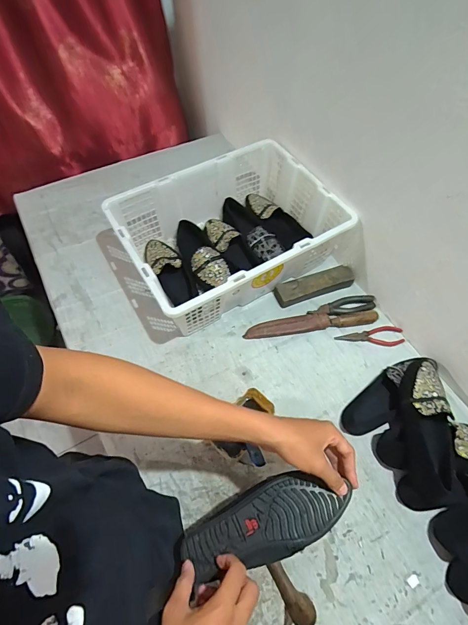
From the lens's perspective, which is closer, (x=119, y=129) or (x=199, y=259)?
(x=199, y=259)

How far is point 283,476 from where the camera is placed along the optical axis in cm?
45.6

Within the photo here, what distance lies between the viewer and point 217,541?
433 millimetres

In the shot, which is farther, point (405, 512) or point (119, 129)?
point (119, 129)

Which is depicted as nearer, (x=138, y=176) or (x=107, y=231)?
(x=107, y=231)

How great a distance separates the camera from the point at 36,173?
107.5cm

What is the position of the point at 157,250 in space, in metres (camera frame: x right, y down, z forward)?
(-0.186, -0.150, 0.815)

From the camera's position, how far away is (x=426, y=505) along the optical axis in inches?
23.32

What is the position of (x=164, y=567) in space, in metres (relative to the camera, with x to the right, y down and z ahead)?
(-0.084, 0.307, 0.404)

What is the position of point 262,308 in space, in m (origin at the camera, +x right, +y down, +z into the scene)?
(0.070, -0.010, 0.811)

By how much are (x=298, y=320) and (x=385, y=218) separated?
0.282 metres

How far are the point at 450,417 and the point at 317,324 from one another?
30.4cm

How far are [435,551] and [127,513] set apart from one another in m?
0.526

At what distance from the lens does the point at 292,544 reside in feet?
1.382

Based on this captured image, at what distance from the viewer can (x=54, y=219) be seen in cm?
88.8

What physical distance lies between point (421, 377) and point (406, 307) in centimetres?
15.6

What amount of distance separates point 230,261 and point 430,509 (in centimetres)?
64.9

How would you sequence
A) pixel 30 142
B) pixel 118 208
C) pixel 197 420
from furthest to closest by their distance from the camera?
pixel 30 142 → pixel 118 208 → pixel 197 420

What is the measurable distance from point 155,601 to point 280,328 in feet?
1.705

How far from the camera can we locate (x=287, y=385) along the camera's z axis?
713 mm

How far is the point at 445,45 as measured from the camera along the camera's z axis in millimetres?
816

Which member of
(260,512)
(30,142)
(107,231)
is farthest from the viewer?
(30,142)

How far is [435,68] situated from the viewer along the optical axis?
2.866 feet
